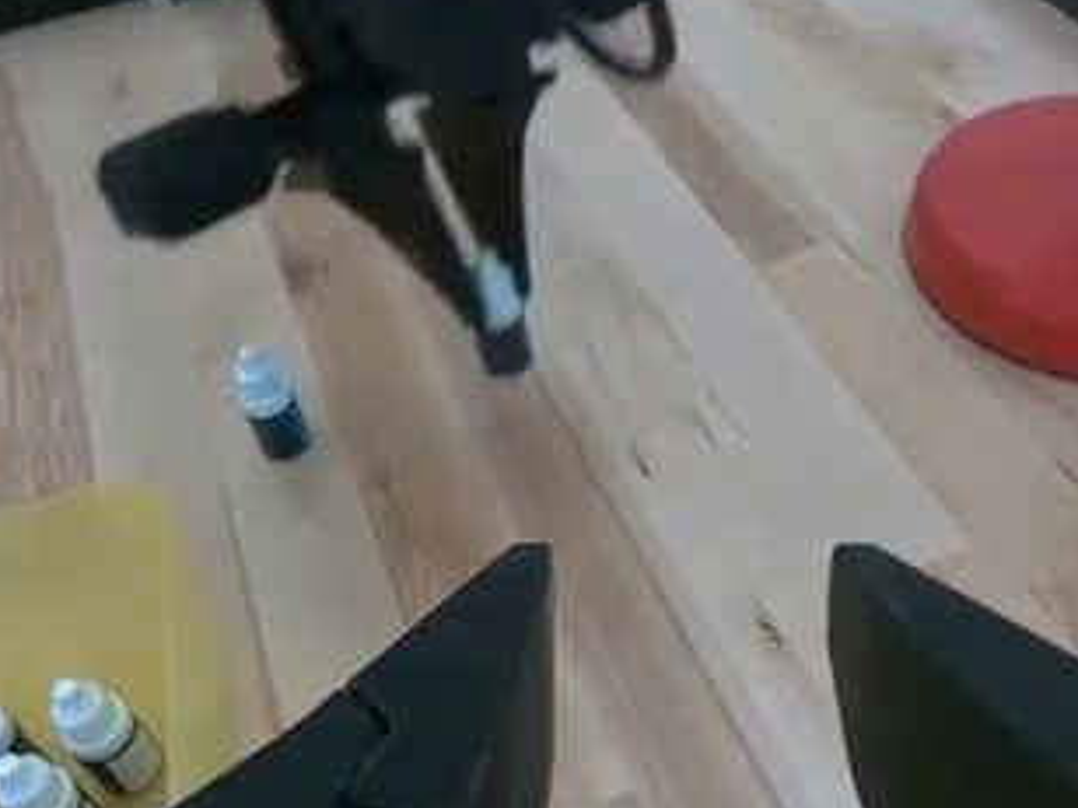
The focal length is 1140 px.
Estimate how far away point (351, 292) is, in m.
0.471
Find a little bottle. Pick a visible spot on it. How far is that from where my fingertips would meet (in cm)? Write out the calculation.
Where the fingertips would meet: pixel (695, 584), depth ~ 10.9 cm
Little bottle: pixel (96, 722), depth ~ 31.1 cm
Ahead = object depth - fingertip depth = 31.1 - 10.9 = 20.2 cm
Right of the fingertips ~ -14.5 cm
Down from the fingertips ~ 7.3 cm
Total distance = sqrt(ahead**2 + right**2 + down**2) = sqrt(20.2**2 + (-14.5)**2 + 7.3**2) = 25.9 cm
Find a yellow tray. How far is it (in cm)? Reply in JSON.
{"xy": [40, 596], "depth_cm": 34.4}
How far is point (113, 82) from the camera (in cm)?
60.0
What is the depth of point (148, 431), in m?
0.426
